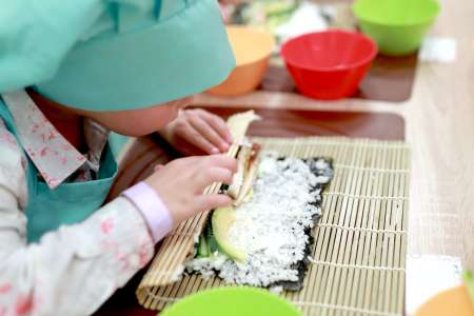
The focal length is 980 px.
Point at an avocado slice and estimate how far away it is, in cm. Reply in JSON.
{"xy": [222, 233], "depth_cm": 104.1}
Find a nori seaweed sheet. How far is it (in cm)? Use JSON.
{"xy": [308, 231], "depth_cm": 104.7}
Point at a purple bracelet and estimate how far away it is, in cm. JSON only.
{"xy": [151, 209], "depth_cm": 96.4}
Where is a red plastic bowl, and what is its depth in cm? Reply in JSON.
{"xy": [329, 62], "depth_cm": 139.7}
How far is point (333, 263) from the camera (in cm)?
101.5
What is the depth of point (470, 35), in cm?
150.2
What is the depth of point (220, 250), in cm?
102.9
